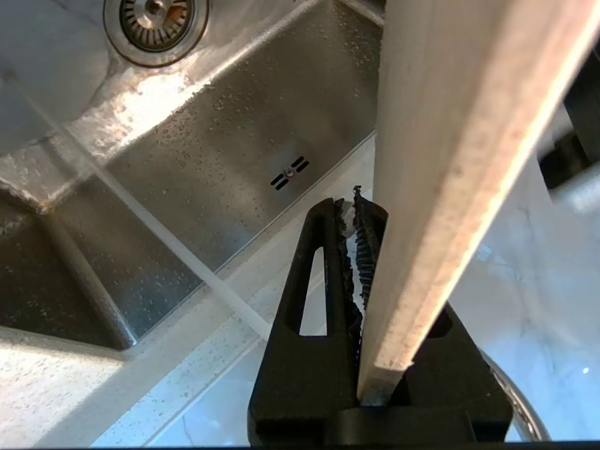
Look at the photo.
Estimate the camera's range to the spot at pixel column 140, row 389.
about 45.5 cm
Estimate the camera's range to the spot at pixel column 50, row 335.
about 31.6 cm
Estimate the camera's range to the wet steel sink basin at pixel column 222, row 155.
about 48.6 cm
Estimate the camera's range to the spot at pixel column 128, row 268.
about 44.9 cm
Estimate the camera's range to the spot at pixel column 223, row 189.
about 47.2 cm
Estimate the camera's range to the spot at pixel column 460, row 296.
about 49.1 cm
